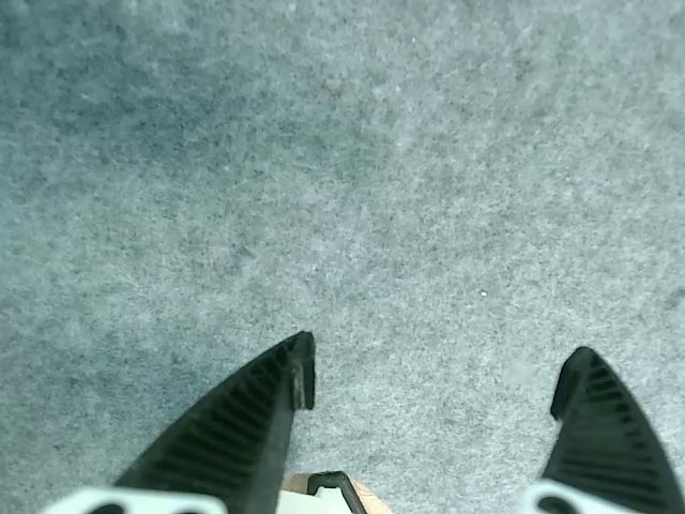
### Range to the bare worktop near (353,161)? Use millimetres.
About 185mm.

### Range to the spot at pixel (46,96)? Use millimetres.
About 174mm.

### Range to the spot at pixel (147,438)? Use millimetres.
About 212mm.

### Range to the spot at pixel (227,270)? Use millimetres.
About 194mm.

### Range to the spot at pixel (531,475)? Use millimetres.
About 228mm.

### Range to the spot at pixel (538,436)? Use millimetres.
About 223mm.

